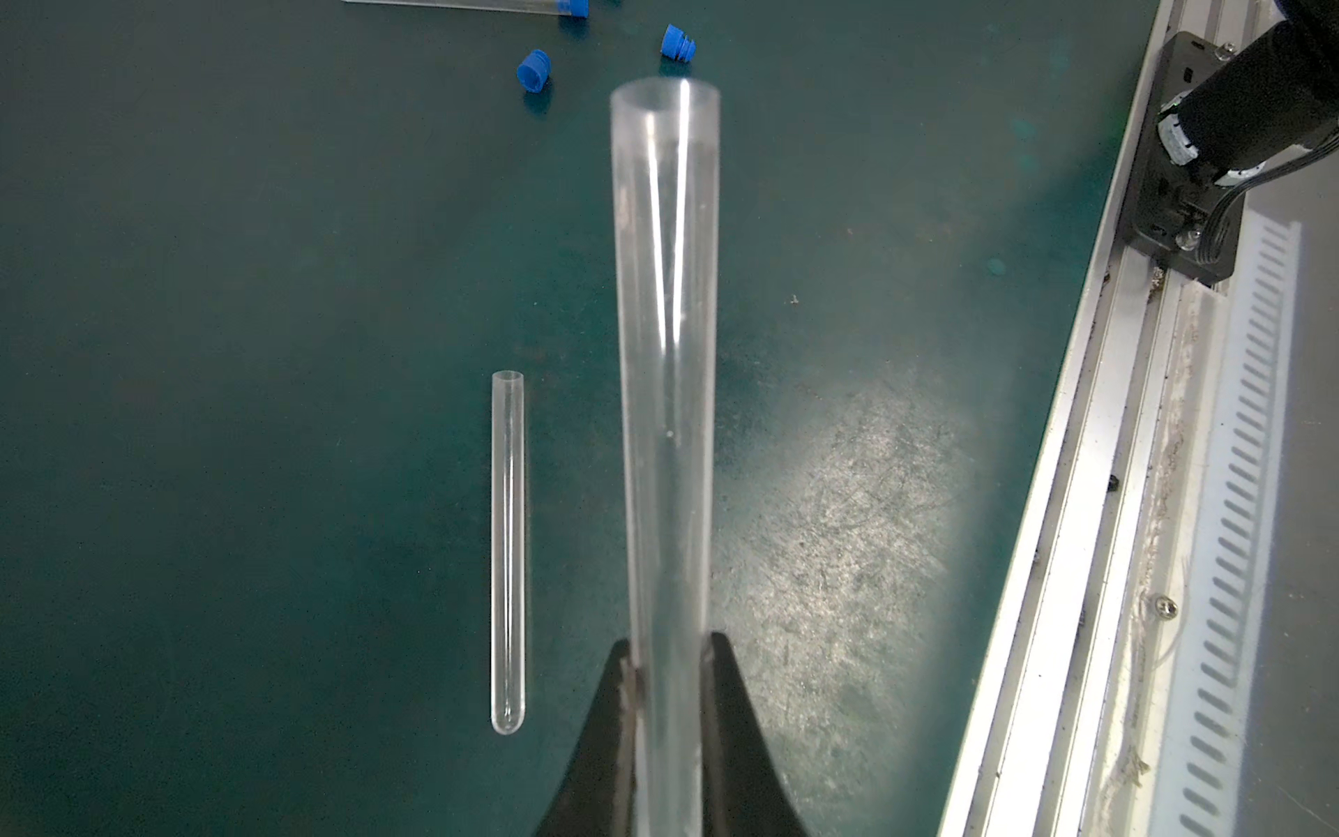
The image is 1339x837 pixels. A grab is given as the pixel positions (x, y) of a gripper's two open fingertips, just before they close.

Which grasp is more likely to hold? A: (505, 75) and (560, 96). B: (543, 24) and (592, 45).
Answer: A

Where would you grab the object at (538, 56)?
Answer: [[513, 66], [563, 89]]

